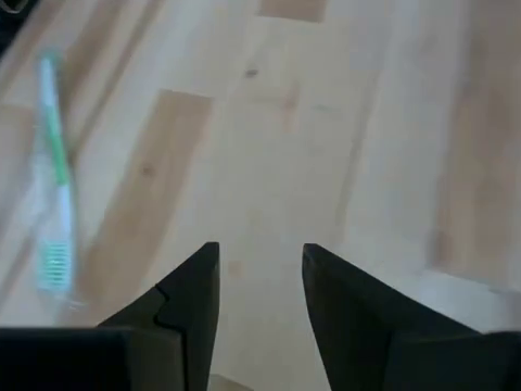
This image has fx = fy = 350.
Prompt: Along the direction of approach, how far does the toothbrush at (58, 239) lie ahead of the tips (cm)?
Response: around 9.1 centimeters

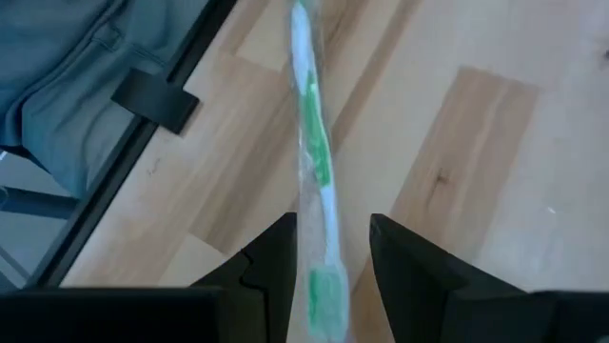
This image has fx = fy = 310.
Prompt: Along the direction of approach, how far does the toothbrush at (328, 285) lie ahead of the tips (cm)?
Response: around 1.4 centimeters

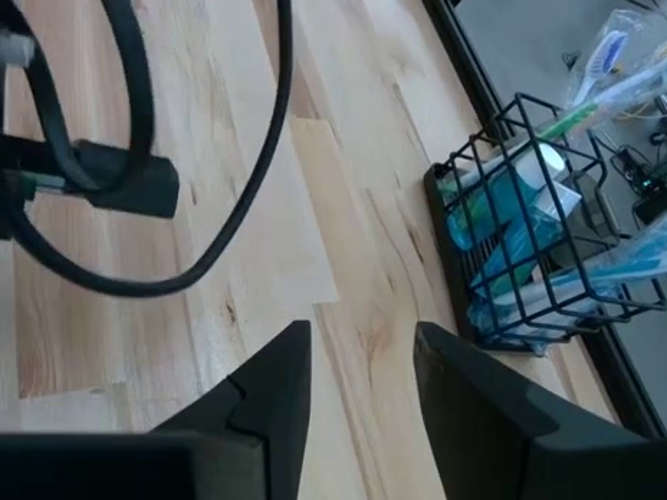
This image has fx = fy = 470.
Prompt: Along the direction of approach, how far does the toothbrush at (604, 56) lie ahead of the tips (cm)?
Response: around 24.0 centimeters

